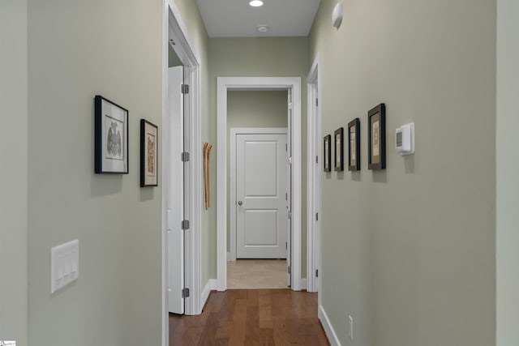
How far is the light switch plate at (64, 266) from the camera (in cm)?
114.8
